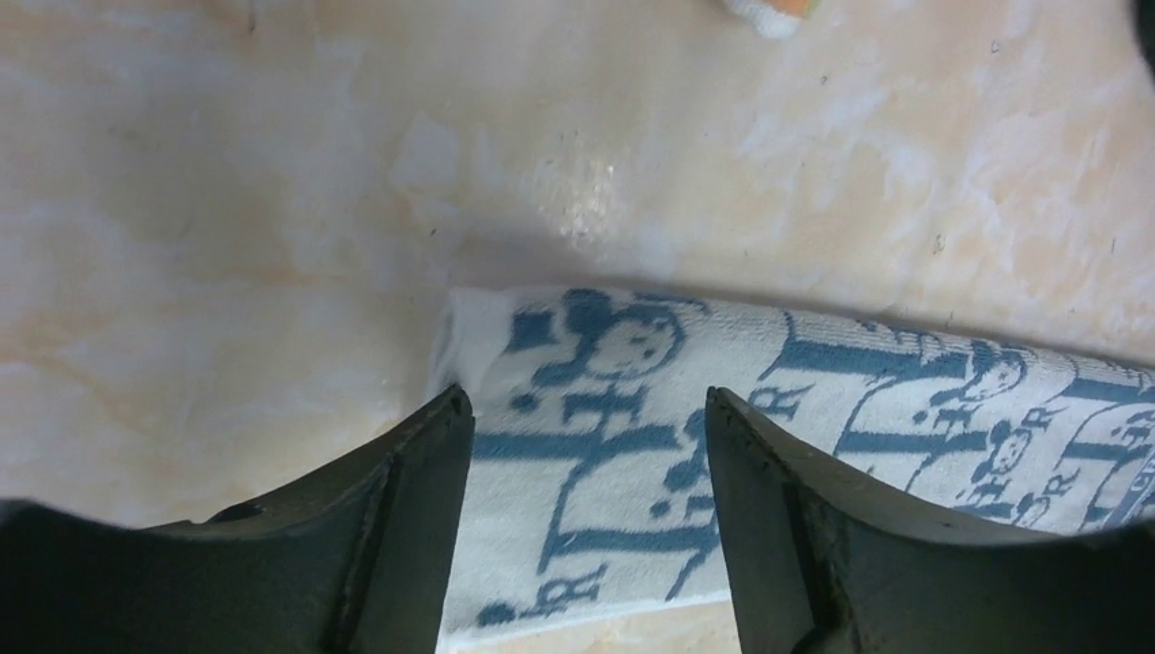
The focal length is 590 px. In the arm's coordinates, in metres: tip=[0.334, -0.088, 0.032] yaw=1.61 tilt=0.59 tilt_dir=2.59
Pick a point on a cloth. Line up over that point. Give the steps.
Cloth: pixel (992, 425)
Spot straight below the gripper: (571, 382)
Offset right in the image ≈ 0.195 m
Offset up in the image ≈ -0.061 m
Image right, in the arm's axes = (cos(yaw), sin(yaw)) = (cos(1.61), sin(1.61)) = (-0.039, 0.999)
Image up, in the arm's axes = (-sin(yaw), cos(yaw)) = (-0.999, -0.039)
Move = offset right × image right + offset up × image up = 0.195 × (-0.039, 0.999) + (-0.061) × (-0.999, -0.039) = (0.053, 0.197) m
New position = tip + move = (0.334, -0.088) + (0.053, 0.197) = (0.387, 0.109) m
Length of the move = √(0.053² + 0.197²) = 0.204 m
Lined up before the move (within 0.02 m)? 0.204 ≥ 0.02, so no
